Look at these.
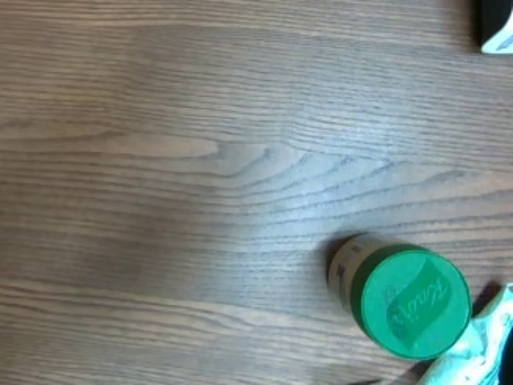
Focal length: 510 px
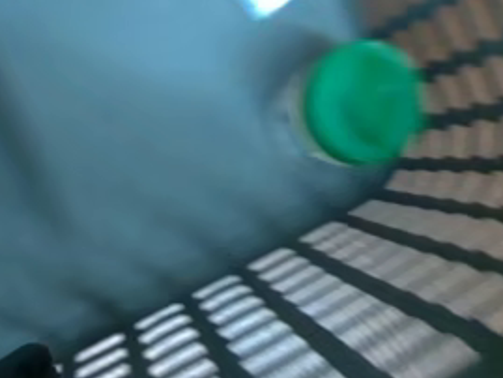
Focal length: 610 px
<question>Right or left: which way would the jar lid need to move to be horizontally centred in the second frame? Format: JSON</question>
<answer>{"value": "left"}</answer>
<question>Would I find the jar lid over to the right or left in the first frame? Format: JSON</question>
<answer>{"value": "right"}</answer>
